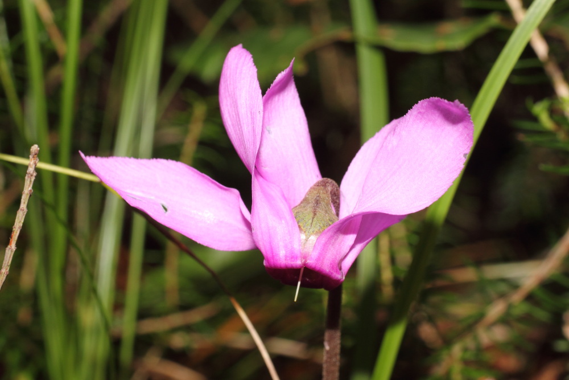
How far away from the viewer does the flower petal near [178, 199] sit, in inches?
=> 3.2 in
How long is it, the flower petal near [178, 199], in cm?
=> 1.9 cm
